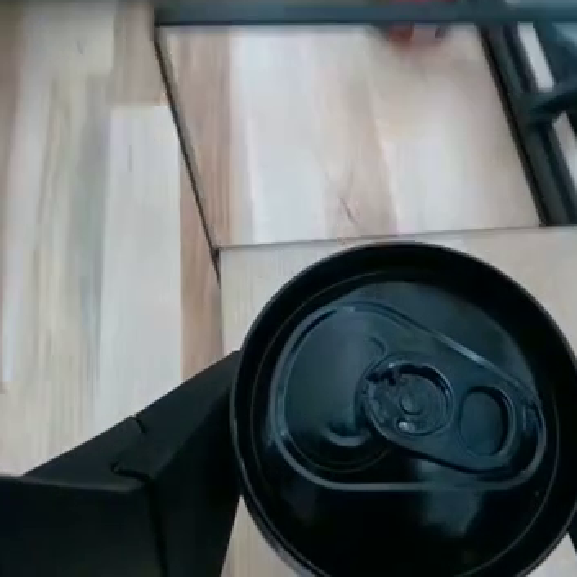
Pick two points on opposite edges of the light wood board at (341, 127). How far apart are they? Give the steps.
True size: about 21.6 cm
Edges: (190, 138), (503, 117)
Apparent size = sqrt((503 - 190)^2 + (138 - 117)^2) = 314 px
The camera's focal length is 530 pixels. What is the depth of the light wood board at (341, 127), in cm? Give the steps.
Distance = focal length * true size / apparent size = 530 * 21.6 / 314 = 36.5 cm
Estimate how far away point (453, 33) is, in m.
0.405
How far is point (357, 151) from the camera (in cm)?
35.2
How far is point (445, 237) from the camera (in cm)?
28.2
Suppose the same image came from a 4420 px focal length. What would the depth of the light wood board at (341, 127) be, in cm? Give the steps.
Distance = focal length * true size / apparent size = 4420 * 21.6 / 314 = 304.1 cm
